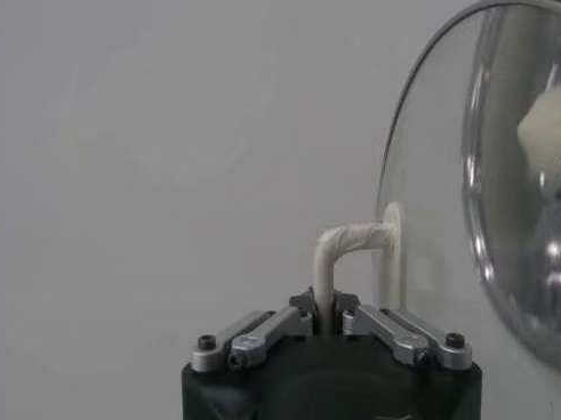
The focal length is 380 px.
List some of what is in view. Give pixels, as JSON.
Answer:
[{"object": "lid", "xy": [503, 204]}]

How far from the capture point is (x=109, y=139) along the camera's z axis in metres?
0.534

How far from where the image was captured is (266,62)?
52.1 centimetres

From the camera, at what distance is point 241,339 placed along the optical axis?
6.28 inches

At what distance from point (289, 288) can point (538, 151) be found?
0.361 meters

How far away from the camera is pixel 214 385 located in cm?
14.2

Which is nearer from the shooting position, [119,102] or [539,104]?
[539,104]

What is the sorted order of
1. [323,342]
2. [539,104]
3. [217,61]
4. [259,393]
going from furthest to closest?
[217,61], [539,104], [323,342], [259,393]

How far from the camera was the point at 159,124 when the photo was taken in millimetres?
532

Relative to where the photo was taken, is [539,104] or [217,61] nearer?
[539,104]

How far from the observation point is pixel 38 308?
0.562 m

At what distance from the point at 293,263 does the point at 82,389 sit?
1.205ft

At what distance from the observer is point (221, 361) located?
0.506 ft

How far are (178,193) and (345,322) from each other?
0.402 meters

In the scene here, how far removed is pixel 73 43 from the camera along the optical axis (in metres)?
0.521

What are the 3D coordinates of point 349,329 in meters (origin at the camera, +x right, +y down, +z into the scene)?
(0.035, 0.061, 0.190)

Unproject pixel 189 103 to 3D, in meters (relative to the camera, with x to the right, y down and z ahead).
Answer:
(-0.126, -0.148, 0.528)

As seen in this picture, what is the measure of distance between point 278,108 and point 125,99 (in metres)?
0.211
